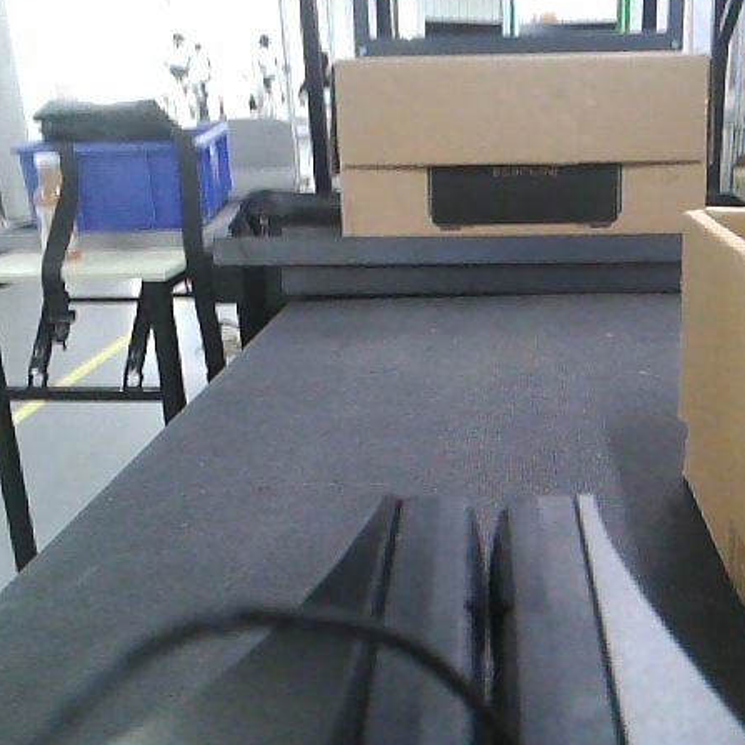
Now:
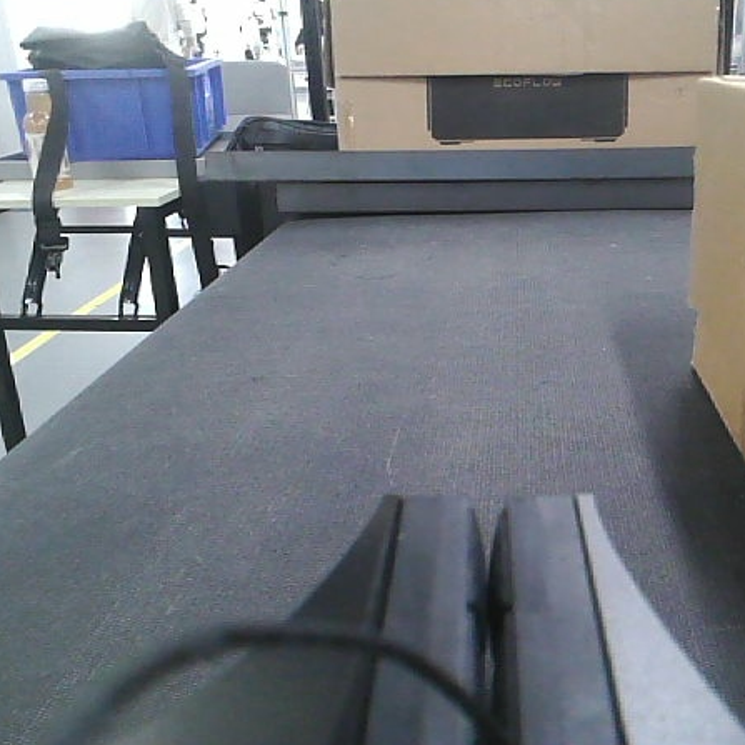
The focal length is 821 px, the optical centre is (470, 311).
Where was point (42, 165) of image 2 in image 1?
[52, 239]
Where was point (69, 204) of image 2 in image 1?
[77, 277]
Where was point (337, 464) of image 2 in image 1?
hidden
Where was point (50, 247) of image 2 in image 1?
[58, 320]
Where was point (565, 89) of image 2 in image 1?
[561, 177]
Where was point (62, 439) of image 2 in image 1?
[74, 557]
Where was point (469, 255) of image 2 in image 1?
[468, 344]
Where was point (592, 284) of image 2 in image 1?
[588, 378]
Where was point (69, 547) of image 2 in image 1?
[86, 680]
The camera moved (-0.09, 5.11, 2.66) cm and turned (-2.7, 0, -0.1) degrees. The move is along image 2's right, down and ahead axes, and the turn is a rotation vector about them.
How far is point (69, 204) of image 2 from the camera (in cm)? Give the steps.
Match in image 1: (77, 277)
Lens distortion: small
Corrected for the turn = (77, 277) rotated by (2.7, 0, 0.1) degrees = (76, 237)
Parallax in y = 237 − 204 = 33 px
Pixels from centre = 237 − 311 = -74 px
Depth = (focal length × move down − pixels from centre × move ahead) ÷ parallax = (821 × 5.11 − (-74) × 2.66) ÷ 33 = (4195.31 − (-196.84)) ÷ 33 = 4392.15 ÷ 33 = 133.1 cm
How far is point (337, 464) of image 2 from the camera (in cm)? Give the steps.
Match in image 1: hidden, so can't triangulate
Depth ≈ 45.9 cm
